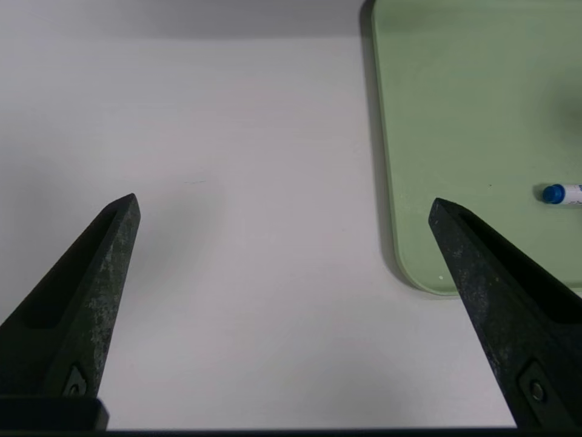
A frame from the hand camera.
From this vantage point, how far off is the blue cap at (554, 194) (millimetres)?
Answer: 321
Camera-to-surface at (23, 254) range (millimetres)?
Answer: 267
Depth reading at the surface at (494, 145) (millimetres)?
Answer: 339
Give me the direct distance from the surface at (494, 145) to the blue cap at (554, 194). Use millimetres.
Answer: 58
Are the camera and the surface at (335, 246) more than 200 mm apart?
Answer: yep
